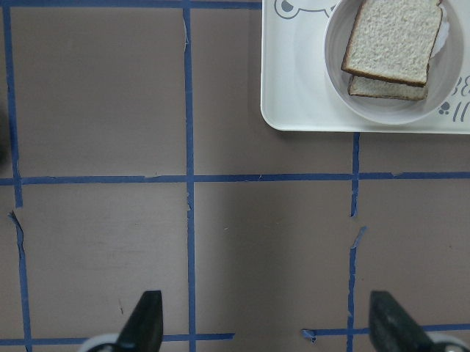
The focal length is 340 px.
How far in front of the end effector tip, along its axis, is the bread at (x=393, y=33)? 12.2 in more.
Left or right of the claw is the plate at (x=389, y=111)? Easy: right.
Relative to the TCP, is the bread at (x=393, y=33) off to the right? Yes
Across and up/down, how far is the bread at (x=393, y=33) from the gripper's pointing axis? The gripper should go 7.5 in right and 8.4 in up.
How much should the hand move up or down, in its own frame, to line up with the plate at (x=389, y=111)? The TCP, moving up or down in the end effector's frame to center on the plate at (x=389, y=111), needs to go 4.5 in up.
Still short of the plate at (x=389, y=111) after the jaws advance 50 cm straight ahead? No
